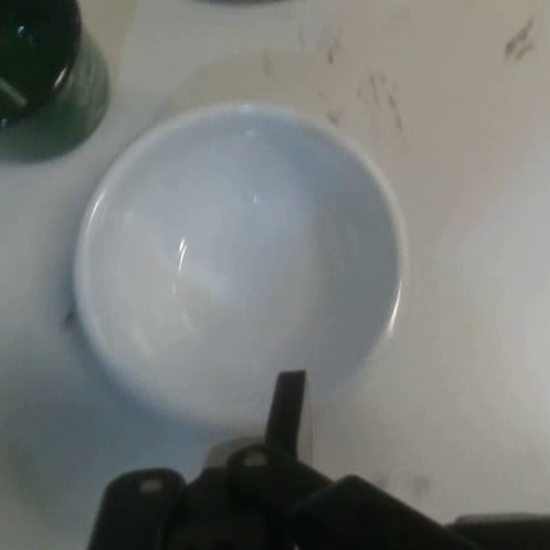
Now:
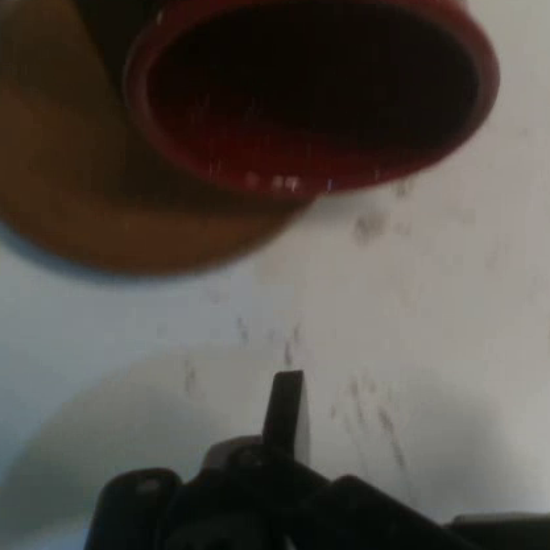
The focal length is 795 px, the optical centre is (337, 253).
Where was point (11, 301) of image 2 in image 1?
[151, 10]
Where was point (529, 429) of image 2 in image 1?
[483, 111]
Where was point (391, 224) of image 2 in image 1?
out of view
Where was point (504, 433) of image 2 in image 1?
[466, 113]
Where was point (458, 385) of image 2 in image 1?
[439, 83]
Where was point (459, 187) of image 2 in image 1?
out of view
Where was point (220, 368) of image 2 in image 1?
[286, 63]
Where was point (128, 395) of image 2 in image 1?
[227, 75]
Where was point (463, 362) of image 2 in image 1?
[444, 68]
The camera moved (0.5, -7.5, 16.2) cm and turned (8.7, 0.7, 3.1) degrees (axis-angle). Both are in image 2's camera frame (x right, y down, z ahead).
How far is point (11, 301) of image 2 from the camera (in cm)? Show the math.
In image 1: (151, 10)
Lens distortion: small
Without the rotation = (151, 10) rotated by (-8.7, -0.7, -3.1) degrees = (138, 147)
Disparity in y = 147 - 301 = -154 px
Pixels from centre = 147 - 253 = -106 px
Depth = (focal length × move down - pixels from centre × move ahead) / disparity = (795 × (-7.5) - (-106) × 16.2) / (-154) = (-5962.5 - (-1717.2)) / (-154) = -4245.3 / (-154) = 27.6 cm
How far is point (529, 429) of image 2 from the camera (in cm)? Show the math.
In image 1: (483, 111)
Lens distortion: small
Without the rotation = (483, 111) rotated by (-8.7, -0.7, -3.1) degrees = (466, 226)
Disparity in y = 226 - 429 = -203 px
Pixels from centre = 226 - 253 = -27 px
Depth = (focal length × move down - pixels from centre × move ahead) / disparity = (795 × (-7.5) - (-27) × 16.2) / (-203) = (-5962.5 - (-437.4)) / (-203) = -5525.1 / (-203) = 27.2 cm
